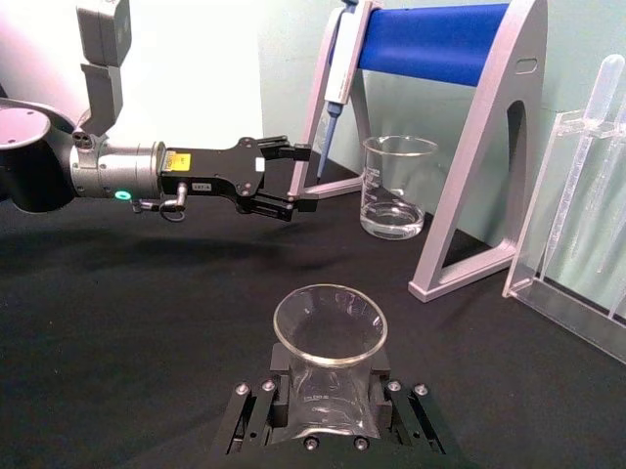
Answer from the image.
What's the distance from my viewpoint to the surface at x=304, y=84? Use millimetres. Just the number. 831
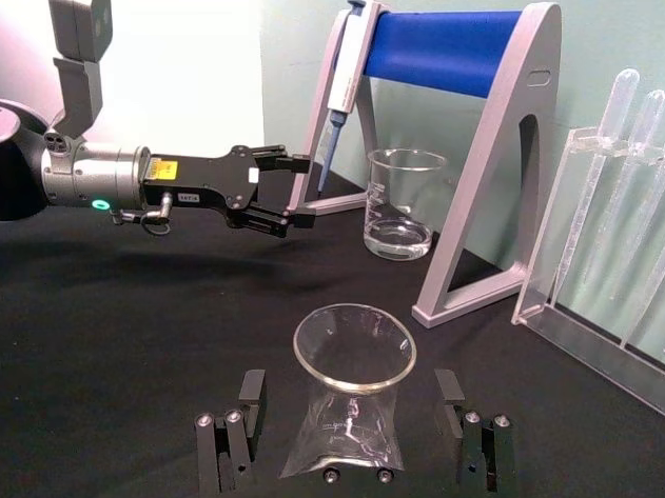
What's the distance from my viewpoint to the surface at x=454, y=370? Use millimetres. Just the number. 343
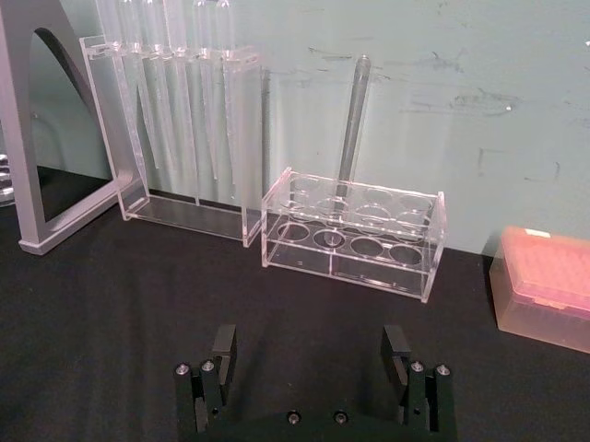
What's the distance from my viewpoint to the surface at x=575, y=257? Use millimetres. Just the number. 296
